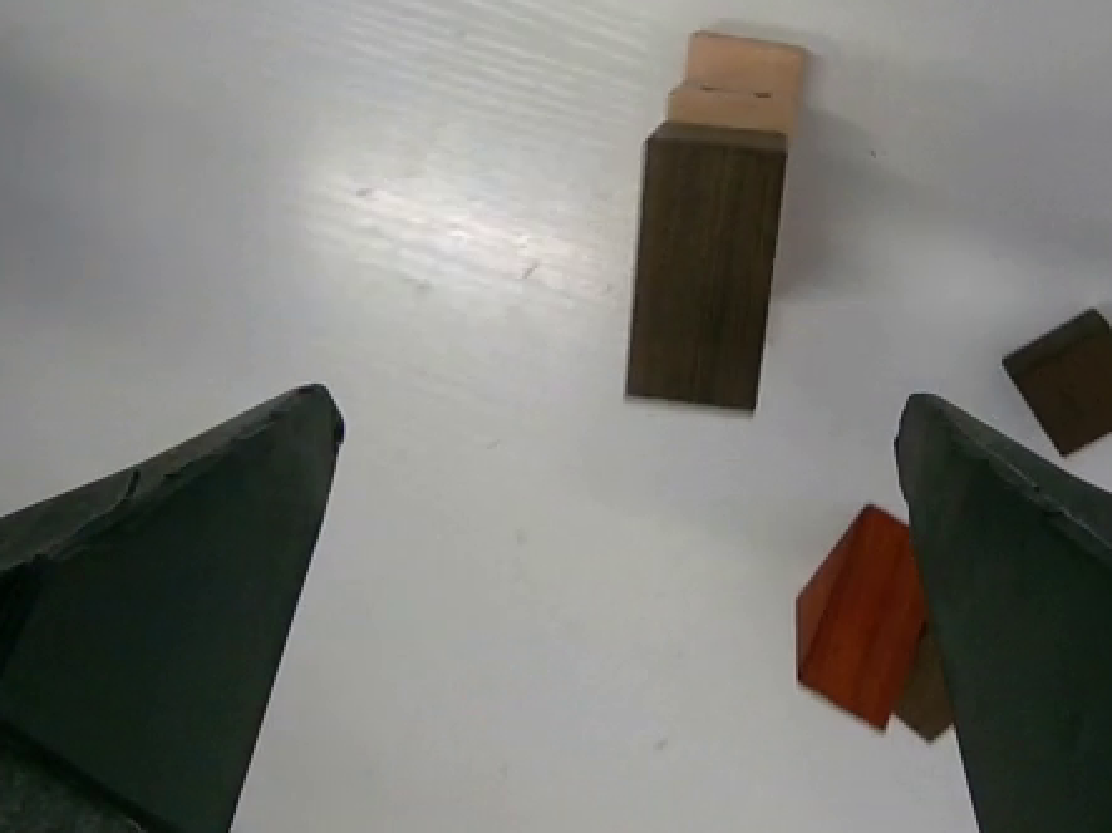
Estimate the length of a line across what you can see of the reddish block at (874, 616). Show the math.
Physical size ≈ 3.4 cm
Opposite edges: (809, 584), (916, 638)
Apparent size = √((916 − 809)² + (638 − 584)²) = 120 px
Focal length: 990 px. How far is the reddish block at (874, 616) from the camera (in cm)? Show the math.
Distance from the camera = focal length × physical size ÷ apparent size = 990 × 3.4 ÷ 120 = 28.1 cm
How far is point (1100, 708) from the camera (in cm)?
8.2
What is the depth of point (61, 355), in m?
0.326
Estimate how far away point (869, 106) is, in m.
0.270
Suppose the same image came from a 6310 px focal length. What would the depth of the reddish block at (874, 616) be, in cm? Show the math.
Distance from the camera = focal length × physical size ÷ apparent size = 6310 × 3.4 ÷ 120 = 178.8 cm
